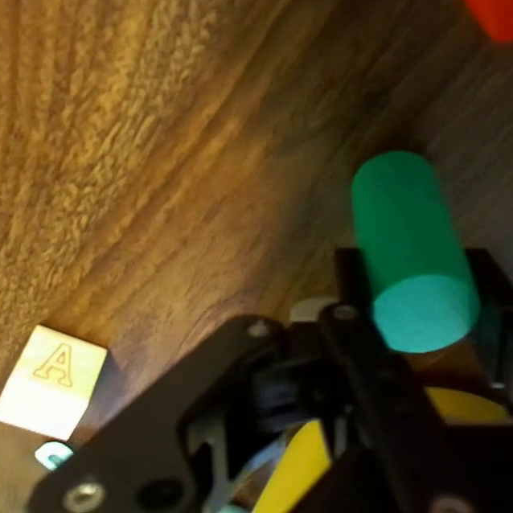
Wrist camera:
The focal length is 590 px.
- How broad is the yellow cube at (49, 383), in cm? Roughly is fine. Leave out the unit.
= 3
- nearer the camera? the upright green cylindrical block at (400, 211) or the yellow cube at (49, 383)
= upright green cylindrical block
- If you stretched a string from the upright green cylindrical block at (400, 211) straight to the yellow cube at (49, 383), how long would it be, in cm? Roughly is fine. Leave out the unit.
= 16
